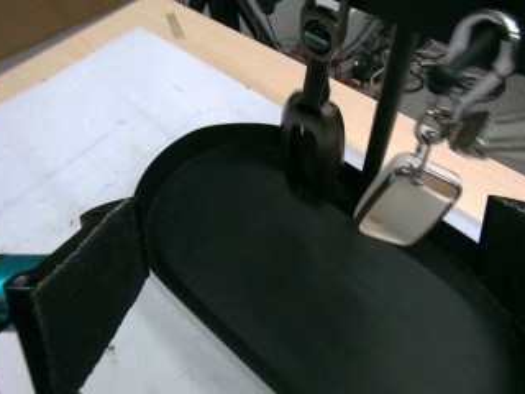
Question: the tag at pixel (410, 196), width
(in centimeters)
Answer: 3.8 cm

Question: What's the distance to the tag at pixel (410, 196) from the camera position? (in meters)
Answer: 0.170 m

